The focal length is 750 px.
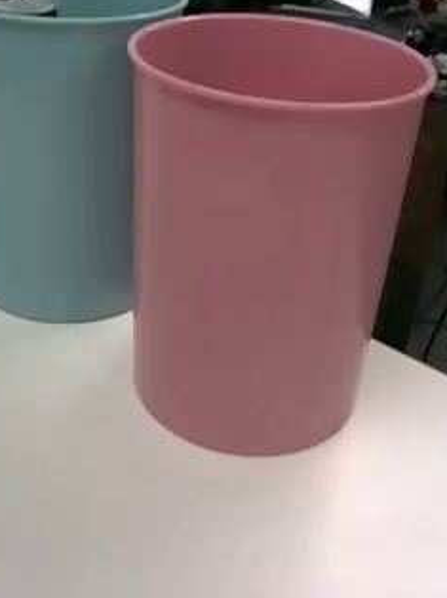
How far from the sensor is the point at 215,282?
38.5 cm

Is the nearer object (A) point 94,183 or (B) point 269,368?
(B) point 269,368

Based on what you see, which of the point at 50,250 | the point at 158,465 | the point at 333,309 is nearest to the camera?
the point at 333,309

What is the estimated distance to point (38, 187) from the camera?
1.568 feet

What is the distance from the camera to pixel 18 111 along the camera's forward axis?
44.6cm

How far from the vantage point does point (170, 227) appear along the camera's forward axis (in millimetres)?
384

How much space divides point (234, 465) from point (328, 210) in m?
0.171

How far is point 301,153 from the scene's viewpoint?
336 mm

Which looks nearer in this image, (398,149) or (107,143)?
(398,149)

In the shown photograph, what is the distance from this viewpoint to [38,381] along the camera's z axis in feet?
1.616

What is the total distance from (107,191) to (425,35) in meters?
0.494

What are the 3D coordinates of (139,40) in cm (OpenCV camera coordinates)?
(-4.5, -13.8, 38.8)

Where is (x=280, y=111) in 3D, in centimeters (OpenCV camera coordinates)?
(2.5, -8.3, 32.3)

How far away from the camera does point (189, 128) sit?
0.345 meters

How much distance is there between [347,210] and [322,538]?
176mm

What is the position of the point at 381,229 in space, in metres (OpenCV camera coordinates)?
(0.083, -0.037, 0.392)

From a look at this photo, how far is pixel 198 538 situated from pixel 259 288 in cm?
13.5

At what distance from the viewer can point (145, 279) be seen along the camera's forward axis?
42.5cm

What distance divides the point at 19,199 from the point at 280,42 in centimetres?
19.7

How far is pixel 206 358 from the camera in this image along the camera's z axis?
41.8cm

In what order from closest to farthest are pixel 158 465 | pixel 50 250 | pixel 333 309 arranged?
pixel 333 309 → pixel 158 465 → pixel 50 250

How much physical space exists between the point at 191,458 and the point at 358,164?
0.203 meters

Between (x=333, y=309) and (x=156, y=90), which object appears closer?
(x=156, y=90)
